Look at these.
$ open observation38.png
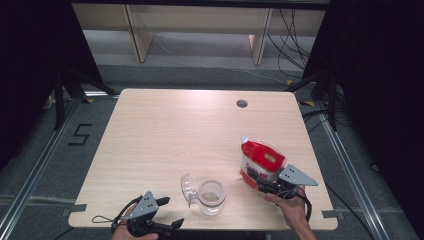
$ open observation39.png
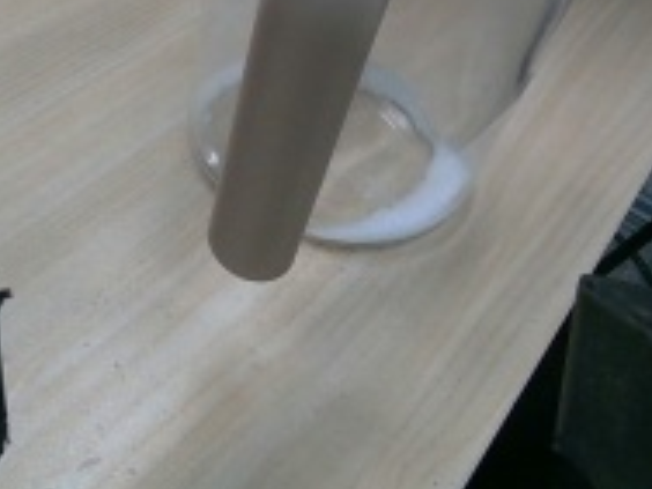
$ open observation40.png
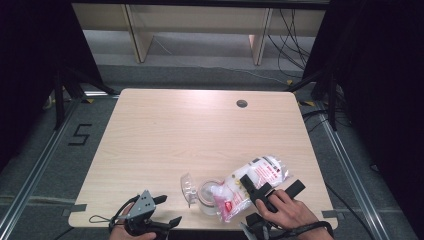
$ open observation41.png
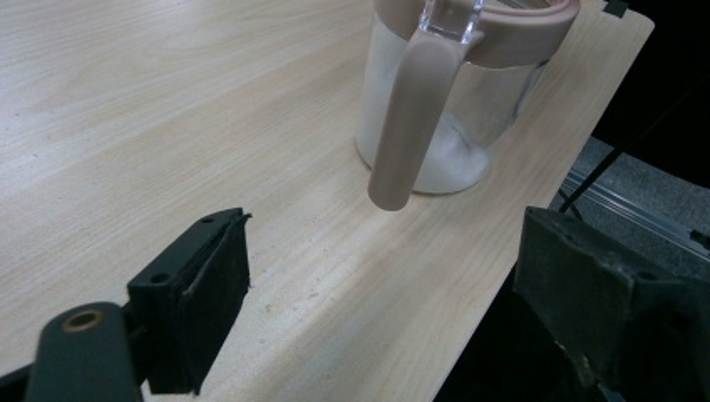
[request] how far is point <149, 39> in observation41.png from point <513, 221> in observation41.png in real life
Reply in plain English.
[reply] Close to 10.4 in.
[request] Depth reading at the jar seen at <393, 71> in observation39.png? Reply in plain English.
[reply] Approximately 5.9 in.
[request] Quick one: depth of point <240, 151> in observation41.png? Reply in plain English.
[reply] 7.7 in or so.
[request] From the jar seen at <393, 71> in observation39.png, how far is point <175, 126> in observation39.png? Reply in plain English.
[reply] The distance is about 3.0 in.
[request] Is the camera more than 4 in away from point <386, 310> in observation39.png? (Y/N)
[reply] Y
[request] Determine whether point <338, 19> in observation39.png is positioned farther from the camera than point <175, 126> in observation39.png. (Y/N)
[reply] N
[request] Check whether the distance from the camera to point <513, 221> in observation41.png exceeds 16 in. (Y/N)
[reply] N
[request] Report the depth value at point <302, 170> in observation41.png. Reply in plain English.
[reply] Point <302, 170> in observation41.png sits about 7.6 in away.
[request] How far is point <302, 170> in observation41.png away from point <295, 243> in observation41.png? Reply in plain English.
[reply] My estimate is 1.8 in.
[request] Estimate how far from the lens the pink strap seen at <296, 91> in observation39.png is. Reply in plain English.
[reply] Depth: 4.6 in.
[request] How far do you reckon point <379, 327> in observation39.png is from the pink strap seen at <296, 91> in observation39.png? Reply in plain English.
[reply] Around 3.0 in.
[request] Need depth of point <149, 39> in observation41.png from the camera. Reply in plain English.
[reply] I'd say 9.9 in.
